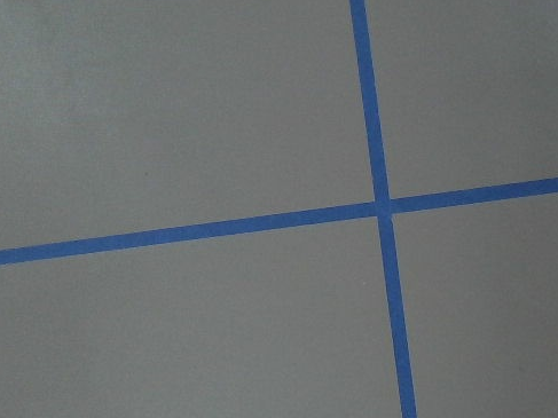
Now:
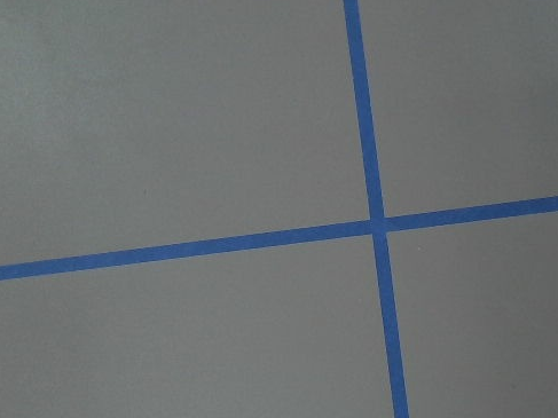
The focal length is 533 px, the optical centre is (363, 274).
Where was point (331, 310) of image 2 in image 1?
[336, 294]
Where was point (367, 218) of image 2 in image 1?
[371, 199]
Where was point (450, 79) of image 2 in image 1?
[456, 58]
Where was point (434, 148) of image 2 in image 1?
[440, 128]
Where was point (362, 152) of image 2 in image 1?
[367, 133]
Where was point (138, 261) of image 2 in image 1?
[139, 245]
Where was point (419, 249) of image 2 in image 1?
[425, 231]
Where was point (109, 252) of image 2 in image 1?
[110, 236]
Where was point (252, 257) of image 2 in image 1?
[255, 239]
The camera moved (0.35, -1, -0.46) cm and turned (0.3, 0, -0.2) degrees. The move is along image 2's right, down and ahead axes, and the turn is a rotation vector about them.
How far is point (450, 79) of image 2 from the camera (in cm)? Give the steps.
Match in image 1: (456, 58)
Lens distortion: small
Corrected for the turn = (456, 58) rotated by (-0.3, 0, 0.2) degrees = (457, 62)
Disparity in y = 62 − 79 = -17 px
Pixels from centre = 62 − 274 = -212 px
Depth = (focal length × move down − pixels from centre × move ahead) ÷ disparity = (533 × (-1) − (-212) × (-0.46)) ÷ (-17) = (-533 − 97.52) ÷ (-17) = -630.52 ÷ (-17) = 37.1 cm
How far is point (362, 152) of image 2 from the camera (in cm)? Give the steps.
Match in image 1: (367, 133)
Lens distortion: small
Corrected for the turn = (367, 133) rotated by (-0.3, 0, 0.2) degrees = (367, 136)
Disparity in y = 136 − 152 = -16 px
Pixels from centre = 136 − 274 = -138 px
Depth = (focal length × move down − pixels from centre × move ahead) ÷ disparity = (533 × (-1) − (-138) × (-0.46)) ÷ (-16) = (-533 − 63.48) ÷ (-16) = -596.48 ÷ (-16) = 37.3 cm
